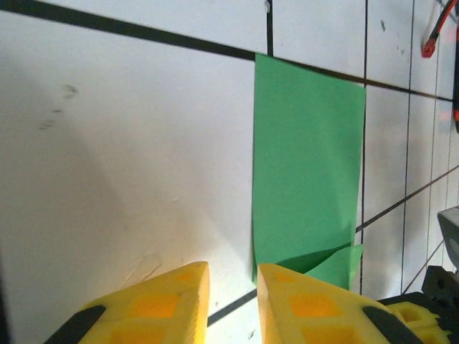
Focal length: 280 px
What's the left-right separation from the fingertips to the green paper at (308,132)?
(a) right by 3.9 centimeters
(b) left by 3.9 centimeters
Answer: (a) right by 3.9 centimeters
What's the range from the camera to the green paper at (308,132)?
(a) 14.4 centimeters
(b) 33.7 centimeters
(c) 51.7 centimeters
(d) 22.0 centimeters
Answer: (a) 14.4 centimeters
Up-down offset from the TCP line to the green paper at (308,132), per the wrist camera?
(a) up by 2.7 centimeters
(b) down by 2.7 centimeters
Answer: (a) up by 2.7 centimeters
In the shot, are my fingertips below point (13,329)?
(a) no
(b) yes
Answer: (a) no
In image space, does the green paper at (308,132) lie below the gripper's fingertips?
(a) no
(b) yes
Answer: (a) no
